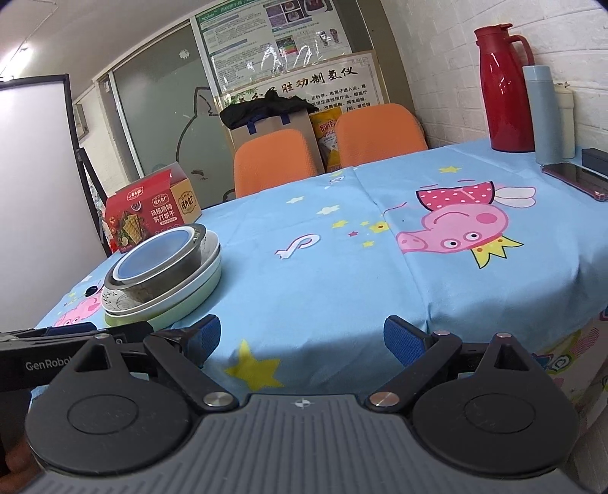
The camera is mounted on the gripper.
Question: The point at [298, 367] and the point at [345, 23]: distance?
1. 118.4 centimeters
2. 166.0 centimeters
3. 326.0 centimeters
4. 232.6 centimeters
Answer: 2

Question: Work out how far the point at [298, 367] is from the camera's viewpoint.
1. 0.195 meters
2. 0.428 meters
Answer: 1

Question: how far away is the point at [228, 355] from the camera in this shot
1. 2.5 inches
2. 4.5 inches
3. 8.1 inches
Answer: 3

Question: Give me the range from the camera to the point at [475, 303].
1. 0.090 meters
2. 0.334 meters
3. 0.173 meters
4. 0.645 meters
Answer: 3

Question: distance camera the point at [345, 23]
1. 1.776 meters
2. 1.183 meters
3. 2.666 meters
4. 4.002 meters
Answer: 2

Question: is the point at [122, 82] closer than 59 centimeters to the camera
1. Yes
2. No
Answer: 2

